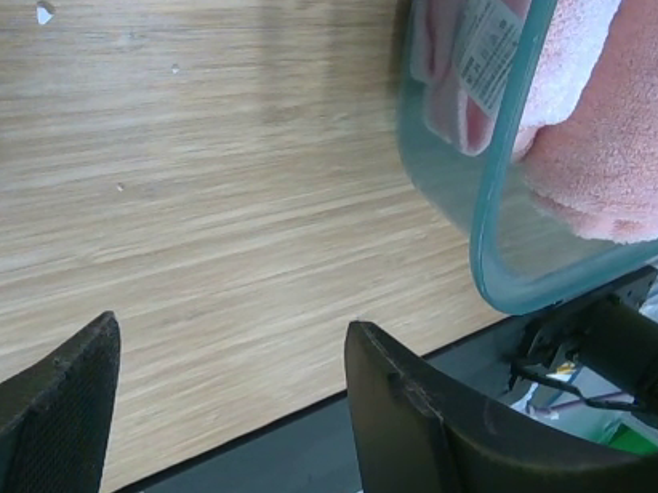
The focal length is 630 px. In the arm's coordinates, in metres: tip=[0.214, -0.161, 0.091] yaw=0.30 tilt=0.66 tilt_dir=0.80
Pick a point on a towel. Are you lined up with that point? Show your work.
Towel: pixel (618, 167)
Going straight down, the gripper lands at: (96, 191)
Offset right in the image ~ 0.199 m
Offset up in the image ~ -0.017 m (measured in the arm's xy plane; from this camera angle, the point appears above the landing spot)
Image right, in the arm's axes = (cos(yaw), sin(yaw)) = (cos(0.30), sin(0.30)) = (0.955, 0.296)
Image up, in the arm's axes = (-sin(yaw), cos(yaw)) = (-0.296, 0.955)
Move = offset right * image right + offset up * image up = 0.199 * (0.955, 0.296) + (-0.017) * (-0.296, 0.955) = (0.195, 0.043) m
New position = tip + move = (0.214, -0.161) + (0.195, 0.043) = (0.409, -0.118) m
Distance to move = sqrt(0.195**2 + 0.043**2) = 0.200 m
Lined up (within 0.02 m)? 0.200 >= 0.02, so no
